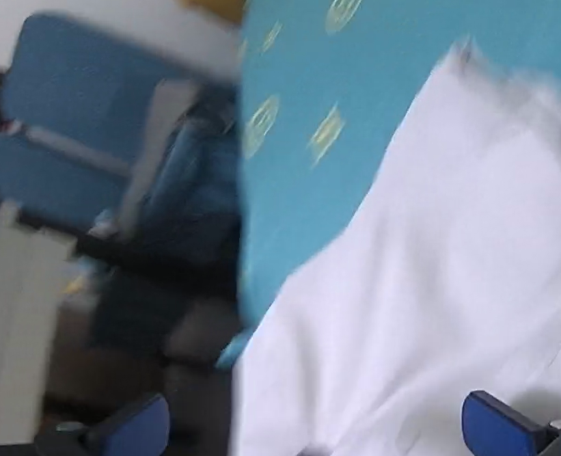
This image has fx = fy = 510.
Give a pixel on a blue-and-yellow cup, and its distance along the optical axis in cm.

no blue-and-yellow cup in this image

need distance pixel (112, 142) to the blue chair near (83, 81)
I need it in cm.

20.5

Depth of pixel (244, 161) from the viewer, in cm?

67.4

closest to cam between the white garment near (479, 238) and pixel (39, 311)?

white garment near (479, 238)

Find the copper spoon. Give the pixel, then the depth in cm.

copper spoon not visible

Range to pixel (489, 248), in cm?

20.7

